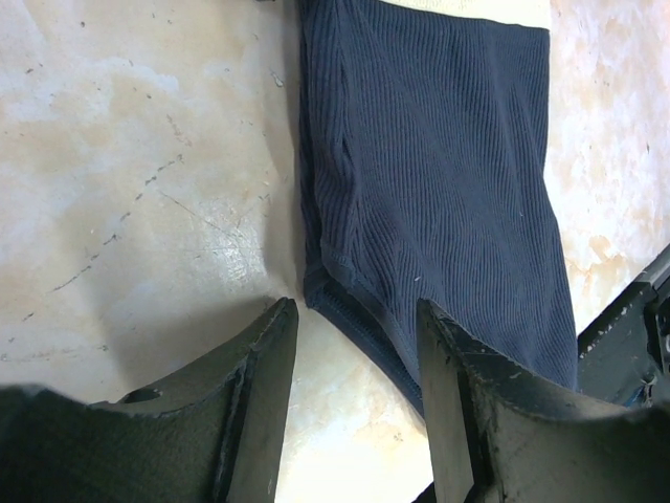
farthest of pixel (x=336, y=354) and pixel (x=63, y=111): Pixel (x=336, y=354)
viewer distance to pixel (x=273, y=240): 152 mm
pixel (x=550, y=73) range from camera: 250 mm
